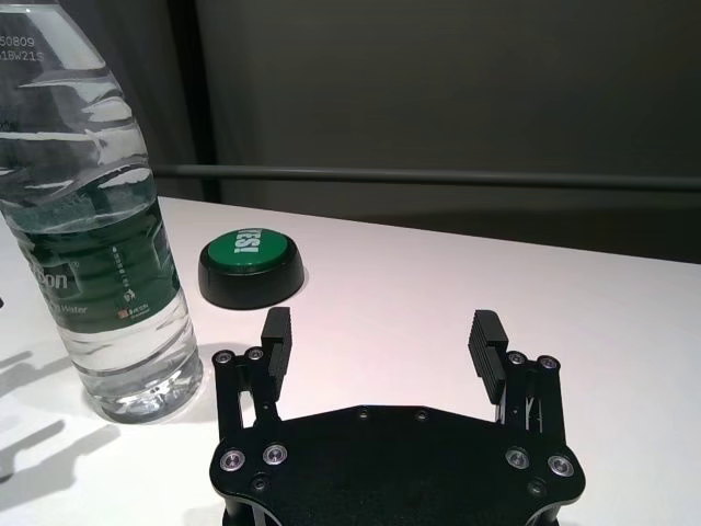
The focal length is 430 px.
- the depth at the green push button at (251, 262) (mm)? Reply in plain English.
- The depth of the green push button at (251, 262) is 327 mm.
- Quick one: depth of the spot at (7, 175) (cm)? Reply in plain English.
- The depth of the spot at (7, 175) is 15.6 cm.
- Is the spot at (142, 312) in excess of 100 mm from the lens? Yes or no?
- Yes
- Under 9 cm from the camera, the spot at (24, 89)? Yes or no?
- No
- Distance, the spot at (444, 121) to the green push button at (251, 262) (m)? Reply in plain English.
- The 3D distance between the spot at (444, 121) and the green push button at (251, 262) comes to 0.643 m.
